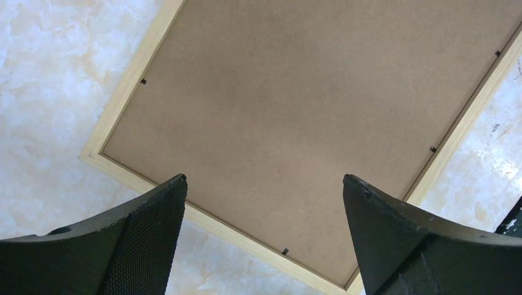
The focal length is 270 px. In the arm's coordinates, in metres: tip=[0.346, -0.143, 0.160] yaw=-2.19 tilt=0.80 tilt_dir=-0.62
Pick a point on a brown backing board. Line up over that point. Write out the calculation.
Brown backing board: at (308, 104)
Spot straight below the gripper: (265, 156)
Error right in the picture ≈ 0.045 m
Error up in the picture ≈ 0.056 m
Picture right, in the arm's axes = (cos(yaw), sin(yaw)) = (cos(-2.19), sin(-2.19)) = (-0.580, -0.814)
Picture up, in the arm's axes = (-sin(yaw), cos(yaw)) = (0.814, -0.580)
Move = error right * picture right + error up * picture up = 0.045 * (-0.580, -0.814) + 0.056 * (0.814, -0.580) = (0.019, -0.069) m
New position = tip + move = (0.346, -0.143) + (0.019, -0.069) = (0.365, -0.212) m
Length of the move = sqrt(0.019^2 + (-0.069)^2) = 0.072 m
Lined up to begin with (within 0.02 m)? 0.072 >= 0.02, so no
